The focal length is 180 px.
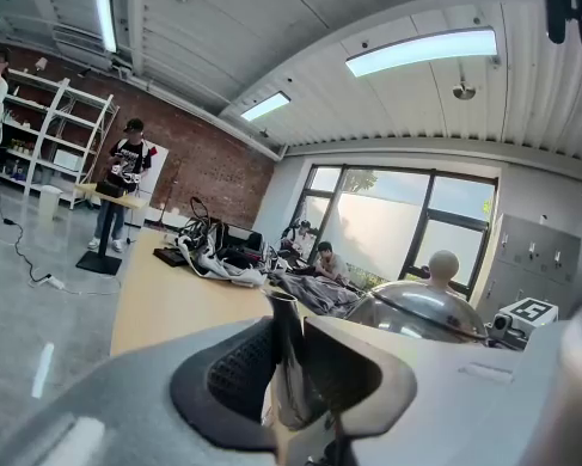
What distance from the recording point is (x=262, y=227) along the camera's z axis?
4.47 m

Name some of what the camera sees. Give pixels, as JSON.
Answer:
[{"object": "thin spout", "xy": [285, 348]}]

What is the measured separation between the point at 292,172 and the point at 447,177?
3.08 metres

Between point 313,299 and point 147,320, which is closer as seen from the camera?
point 147,320

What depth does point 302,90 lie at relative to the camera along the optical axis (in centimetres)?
213.4

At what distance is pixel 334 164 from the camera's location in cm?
363.7

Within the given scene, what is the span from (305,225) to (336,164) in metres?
1.53

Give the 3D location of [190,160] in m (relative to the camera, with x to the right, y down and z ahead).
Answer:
(-2.041, -1.482, 3.238)

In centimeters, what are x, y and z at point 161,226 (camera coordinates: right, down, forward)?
(-253.6, -12.8, 308.3)

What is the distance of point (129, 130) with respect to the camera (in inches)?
50.95

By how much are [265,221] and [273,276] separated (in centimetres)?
367.1

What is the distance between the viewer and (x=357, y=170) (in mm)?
3218

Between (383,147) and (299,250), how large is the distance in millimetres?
2242

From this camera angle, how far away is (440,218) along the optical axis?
2.10m

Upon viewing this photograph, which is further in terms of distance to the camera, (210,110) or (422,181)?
(210,110)

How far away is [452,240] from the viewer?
76.55 inches

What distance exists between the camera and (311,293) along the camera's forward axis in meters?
0.74

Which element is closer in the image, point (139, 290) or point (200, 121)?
point (139, 290)
